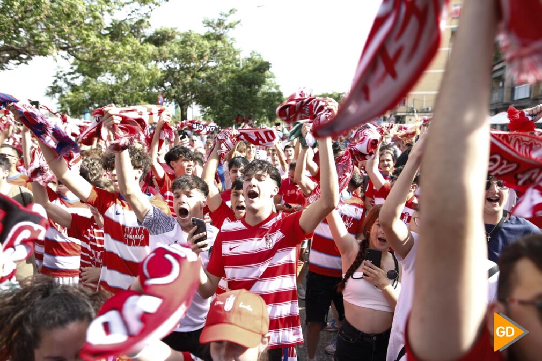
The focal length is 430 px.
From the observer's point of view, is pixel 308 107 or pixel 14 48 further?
pixel 14 48

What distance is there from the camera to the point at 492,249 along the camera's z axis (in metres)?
2.81

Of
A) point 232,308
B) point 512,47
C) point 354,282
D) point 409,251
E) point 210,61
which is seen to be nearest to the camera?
point 512,47

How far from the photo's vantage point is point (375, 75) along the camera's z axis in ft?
2.81

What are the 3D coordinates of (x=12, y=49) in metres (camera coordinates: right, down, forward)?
(-6.84, -3.47, 11.39)

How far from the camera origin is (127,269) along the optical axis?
3250mm

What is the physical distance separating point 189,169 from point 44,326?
390 cm

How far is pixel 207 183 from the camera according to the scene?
4.11 metres

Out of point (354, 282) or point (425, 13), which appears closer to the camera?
point (425, 13)

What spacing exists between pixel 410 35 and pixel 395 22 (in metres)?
0.04

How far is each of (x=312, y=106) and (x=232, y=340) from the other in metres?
1.40

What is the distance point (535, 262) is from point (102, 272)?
3.07 meters

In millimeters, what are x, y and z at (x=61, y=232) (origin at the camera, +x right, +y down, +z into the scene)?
(-1933, 481, 3988)

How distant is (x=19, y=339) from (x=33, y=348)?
3.0 inches

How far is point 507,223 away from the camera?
2904 millimetres

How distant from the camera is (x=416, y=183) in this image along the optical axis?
424 centimetres

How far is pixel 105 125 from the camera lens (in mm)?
2793

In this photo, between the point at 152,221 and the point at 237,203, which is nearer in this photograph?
the point at 152,221

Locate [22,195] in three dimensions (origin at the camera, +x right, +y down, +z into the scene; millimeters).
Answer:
(-2449, 148, 4246)

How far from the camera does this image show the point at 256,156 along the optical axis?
8.43 metres

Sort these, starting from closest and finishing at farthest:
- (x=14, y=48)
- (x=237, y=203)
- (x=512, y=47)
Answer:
(x=512, y=47), (x=237, y=203), (x=14, y=48)

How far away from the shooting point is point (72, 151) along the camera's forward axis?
9.37ft

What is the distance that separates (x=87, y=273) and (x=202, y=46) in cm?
3092
